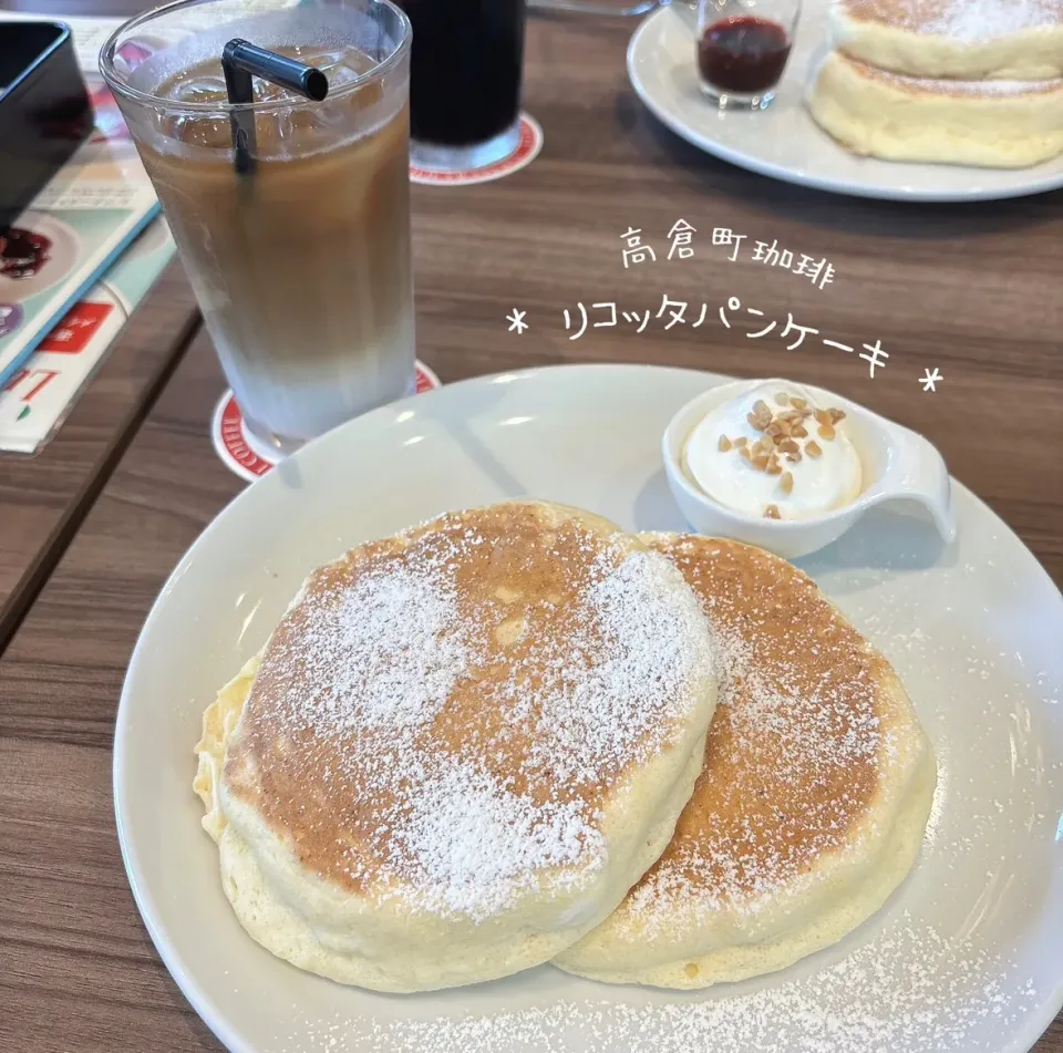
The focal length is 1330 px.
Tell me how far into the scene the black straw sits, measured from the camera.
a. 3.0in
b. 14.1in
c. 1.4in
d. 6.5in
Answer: b
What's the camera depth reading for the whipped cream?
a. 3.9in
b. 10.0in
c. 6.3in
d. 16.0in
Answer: d
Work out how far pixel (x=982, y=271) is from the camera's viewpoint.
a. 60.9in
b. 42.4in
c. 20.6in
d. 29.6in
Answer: c
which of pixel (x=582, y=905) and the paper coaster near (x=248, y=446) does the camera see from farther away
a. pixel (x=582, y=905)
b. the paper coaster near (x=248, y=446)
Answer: b
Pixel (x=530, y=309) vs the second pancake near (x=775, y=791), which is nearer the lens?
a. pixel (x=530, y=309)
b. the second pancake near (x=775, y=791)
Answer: b
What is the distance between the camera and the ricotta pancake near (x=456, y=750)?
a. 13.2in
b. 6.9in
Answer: a
